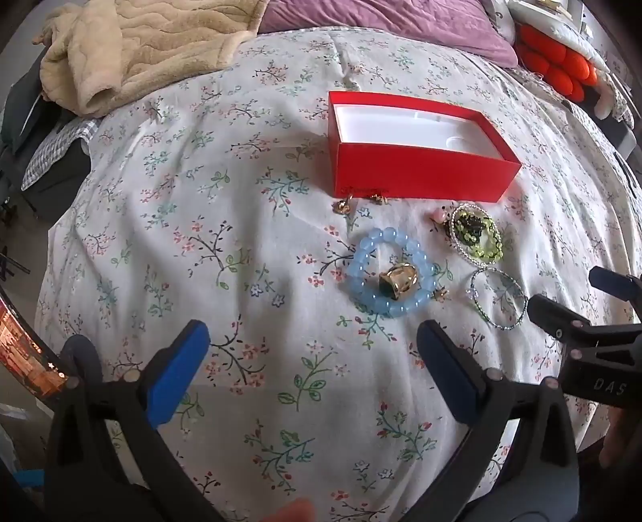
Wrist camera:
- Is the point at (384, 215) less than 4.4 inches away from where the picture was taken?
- No
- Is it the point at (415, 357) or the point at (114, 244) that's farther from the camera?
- The point at (114, 244)
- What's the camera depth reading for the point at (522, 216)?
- 7.4 inches
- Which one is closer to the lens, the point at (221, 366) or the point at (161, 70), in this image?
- The point at (221, 366)
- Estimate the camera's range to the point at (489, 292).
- 6.3 inches
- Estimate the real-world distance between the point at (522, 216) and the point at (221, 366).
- 12.1 inches
